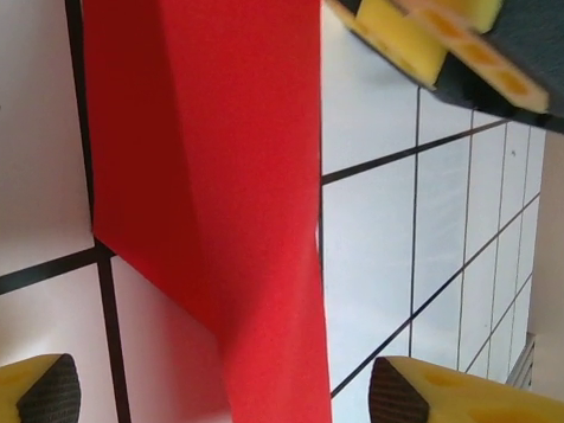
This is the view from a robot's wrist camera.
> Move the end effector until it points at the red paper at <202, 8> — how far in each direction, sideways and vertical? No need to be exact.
1 cm to the left, 6 cm up.
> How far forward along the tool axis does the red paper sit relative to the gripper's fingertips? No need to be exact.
6 cm.
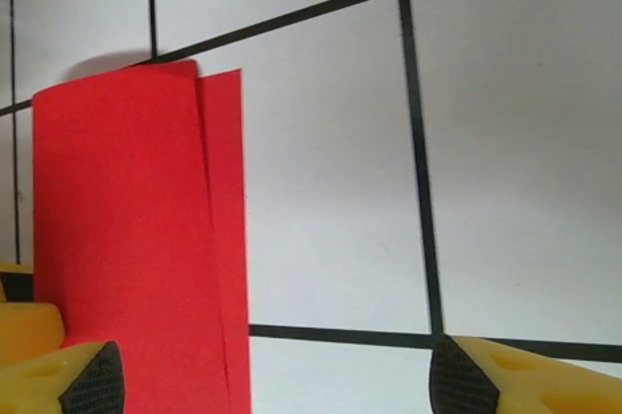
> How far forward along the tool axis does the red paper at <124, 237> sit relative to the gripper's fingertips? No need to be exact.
10 cm.
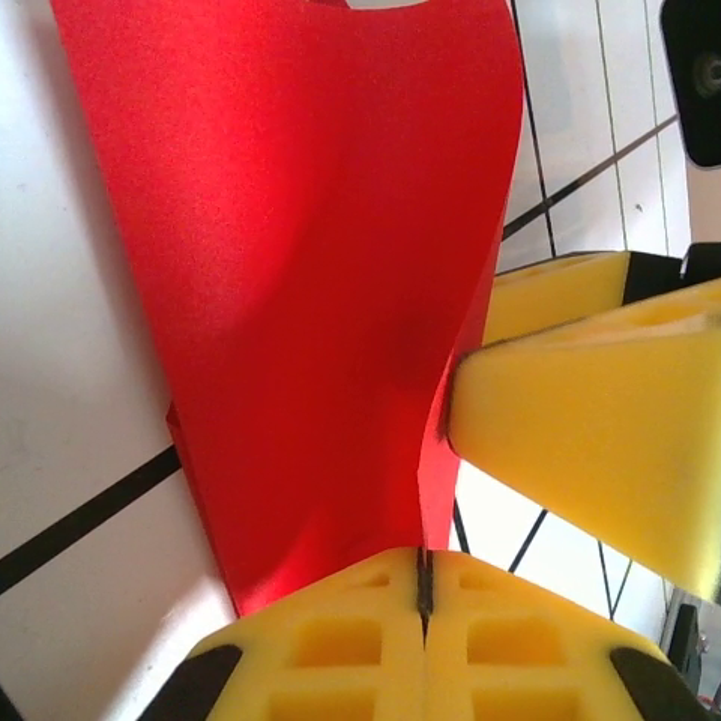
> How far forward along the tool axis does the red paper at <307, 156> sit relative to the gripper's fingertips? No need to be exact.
4 cm.
